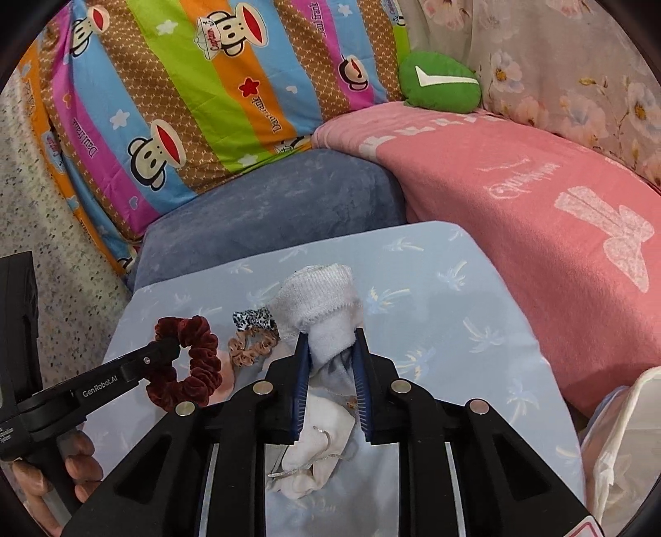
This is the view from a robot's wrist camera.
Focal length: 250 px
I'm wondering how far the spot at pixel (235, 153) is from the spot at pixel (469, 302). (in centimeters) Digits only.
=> 80
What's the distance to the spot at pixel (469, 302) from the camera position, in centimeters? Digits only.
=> 27
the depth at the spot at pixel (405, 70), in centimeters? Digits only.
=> 77
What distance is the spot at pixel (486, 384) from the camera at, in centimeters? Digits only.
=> 20
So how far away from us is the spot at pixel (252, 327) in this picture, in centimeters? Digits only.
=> 27
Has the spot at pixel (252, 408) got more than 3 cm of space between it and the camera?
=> yes
